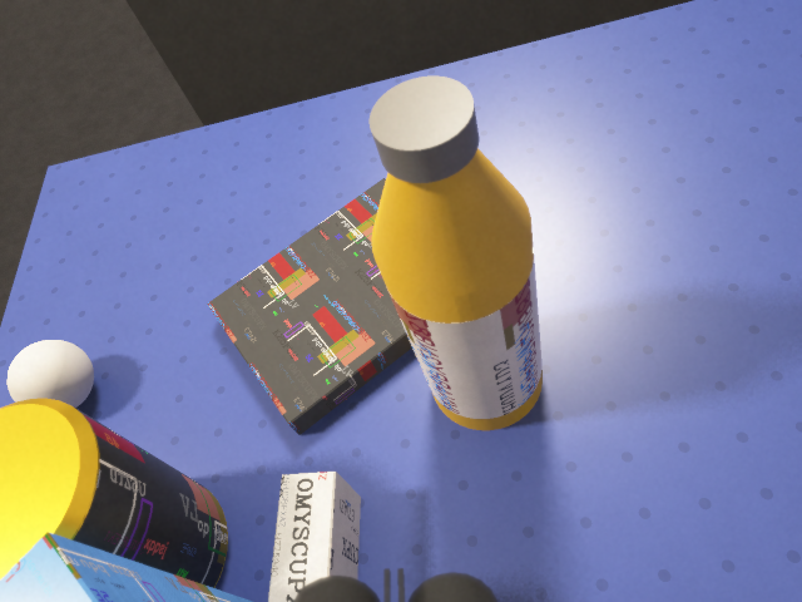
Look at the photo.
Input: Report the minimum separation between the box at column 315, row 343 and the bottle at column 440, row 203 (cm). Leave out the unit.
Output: 1.1
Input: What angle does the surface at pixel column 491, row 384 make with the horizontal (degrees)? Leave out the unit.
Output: 90
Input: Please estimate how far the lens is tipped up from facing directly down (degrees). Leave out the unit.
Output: 35
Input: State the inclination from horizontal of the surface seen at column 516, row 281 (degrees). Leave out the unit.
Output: 90
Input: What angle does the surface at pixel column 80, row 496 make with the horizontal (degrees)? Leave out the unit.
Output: 44
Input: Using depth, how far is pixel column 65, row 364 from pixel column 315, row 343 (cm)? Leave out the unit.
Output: 13.7
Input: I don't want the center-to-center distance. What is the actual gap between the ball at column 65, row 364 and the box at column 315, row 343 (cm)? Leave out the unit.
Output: 7.2
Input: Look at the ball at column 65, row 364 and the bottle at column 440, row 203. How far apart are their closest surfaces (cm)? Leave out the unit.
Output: 19.1
